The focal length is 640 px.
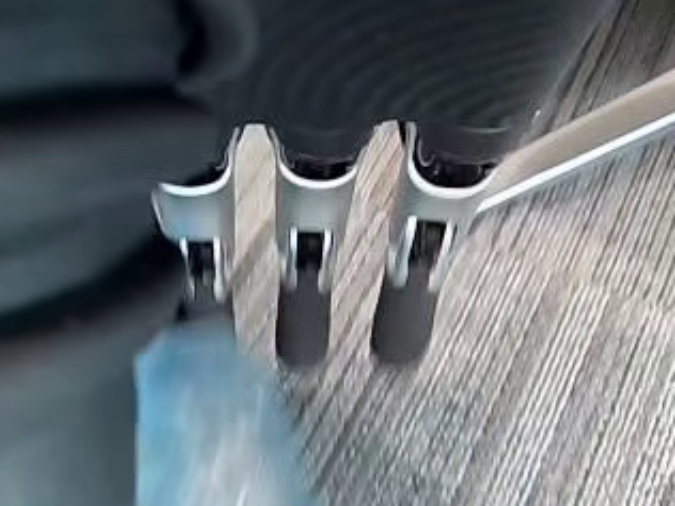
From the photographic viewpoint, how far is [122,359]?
60 mm

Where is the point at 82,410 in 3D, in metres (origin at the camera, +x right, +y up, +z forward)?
(-0.025, -0.015, 0.060)

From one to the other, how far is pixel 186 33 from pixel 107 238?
19 mm

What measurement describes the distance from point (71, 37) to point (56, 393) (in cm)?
3.1

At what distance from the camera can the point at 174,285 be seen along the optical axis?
0.224ft

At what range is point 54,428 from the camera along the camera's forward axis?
0.189 ft

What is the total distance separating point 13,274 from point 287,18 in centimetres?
3.1

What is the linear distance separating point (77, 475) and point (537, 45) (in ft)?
0.21

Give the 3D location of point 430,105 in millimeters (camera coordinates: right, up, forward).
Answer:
(10, 16, 77)

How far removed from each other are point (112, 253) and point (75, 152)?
1.3 cm

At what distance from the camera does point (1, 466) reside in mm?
55

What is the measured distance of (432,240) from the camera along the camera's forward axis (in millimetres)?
170

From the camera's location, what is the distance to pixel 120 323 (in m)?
0.06

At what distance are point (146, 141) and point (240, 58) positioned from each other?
0.037ft

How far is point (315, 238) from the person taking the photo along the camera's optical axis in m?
0.16

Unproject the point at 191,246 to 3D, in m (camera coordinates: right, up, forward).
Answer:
(-0.036, 0.002, 0.156)

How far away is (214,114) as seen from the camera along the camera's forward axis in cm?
6.3

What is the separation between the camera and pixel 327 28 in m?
0.06
